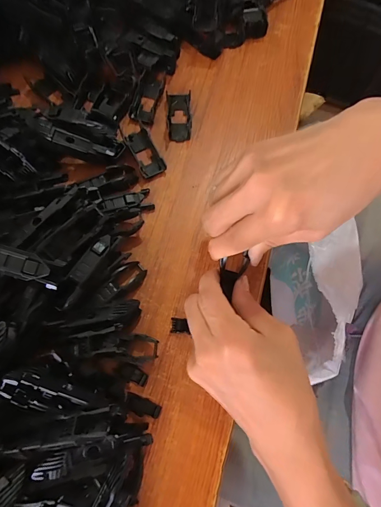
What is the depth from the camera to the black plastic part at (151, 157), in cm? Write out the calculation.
Edges: (133, 132), (157, 176)
True span across the view ≈ 4.6 cm
Apparent span = √((157 - 133)² + (176 - 132)²) = 50 px
Focal length ≈ 310 px
Distance from the camera = focal length · true span / apparent span = 310 · 4.6 / 50 = 28.5 cm
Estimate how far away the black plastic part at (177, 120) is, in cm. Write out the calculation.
Edges: (178, 94), (180, 142)
True span across the view ≈ 4.7 cm
Apparent span = √((180 - 178)² + (142 - 94)²) = 48 px
Distance from the camera = focal length · true span / apparent span = 310 · 4.7 / 48 = 30.4 cm
